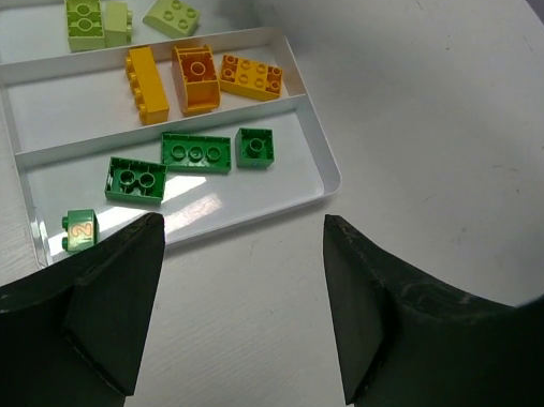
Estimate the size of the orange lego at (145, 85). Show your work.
Real span ≈ 7.0 cm
Opposite edges: (134, 48), (157, 123)
Apparent span = √((157 - 134)² + (123 - 48)²) = 78 px
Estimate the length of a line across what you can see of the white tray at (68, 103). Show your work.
Real span ≈ 26.8 cm
Opposite edges: (8, 128), (297, 68)
Apparent span = √((297 - 8)² + (128 - 68)²) = 295 px
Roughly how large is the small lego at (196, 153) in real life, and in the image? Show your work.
Real span ≈ 6.2 cm
Opposite edges: (162, 151), (229, 156)
Apparent span = √((229 - 162)² + (156 - 151)²) = 67 px
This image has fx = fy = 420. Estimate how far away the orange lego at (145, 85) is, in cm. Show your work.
Distance = focal length × real span / apparent span = 420 × 7.0 / 78 = 37.7 cm
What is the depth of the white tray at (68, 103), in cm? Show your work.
Distance = focal length × real span / apparent span = 420 × 26.8 / 295 = 38.2 cm
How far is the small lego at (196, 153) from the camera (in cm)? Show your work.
Distance = focal length × real span / apparent span = 420 × 6.2 / 67 = 38.9 cm
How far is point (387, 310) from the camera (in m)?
0.076
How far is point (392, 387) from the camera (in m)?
0.074
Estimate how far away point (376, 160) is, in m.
0.452
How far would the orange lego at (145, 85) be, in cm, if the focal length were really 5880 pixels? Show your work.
Distance = focal length × real span / apparent span = 5880 × 7.0 / 78 = 527.7 cm
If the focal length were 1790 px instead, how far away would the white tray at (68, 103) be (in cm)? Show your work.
Distance = focal length × real span / apparent span = 1790 × 26.8 / 295 = 162.6 cm
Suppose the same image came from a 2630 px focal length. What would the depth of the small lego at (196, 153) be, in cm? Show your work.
Distance = focal length × real span / apparent span = 2630 × 6.2 / 67 = 243.4 cm
